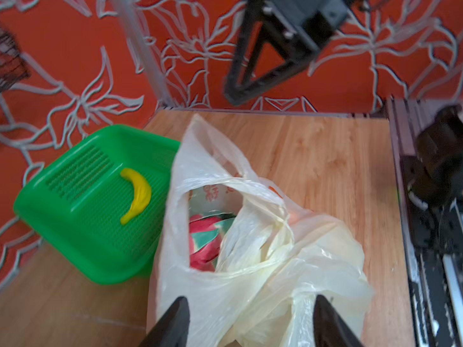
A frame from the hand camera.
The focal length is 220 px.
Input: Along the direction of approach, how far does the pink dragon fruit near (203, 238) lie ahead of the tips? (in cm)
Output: 15.8
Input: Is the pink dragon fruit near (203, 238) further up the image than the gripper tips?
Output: yes
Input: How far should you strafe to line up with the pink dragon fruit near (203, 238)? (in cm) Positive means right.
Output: -5.7
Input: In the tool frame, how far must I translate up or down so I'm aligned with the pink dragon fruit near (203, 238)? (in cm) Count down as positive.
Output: 9.5
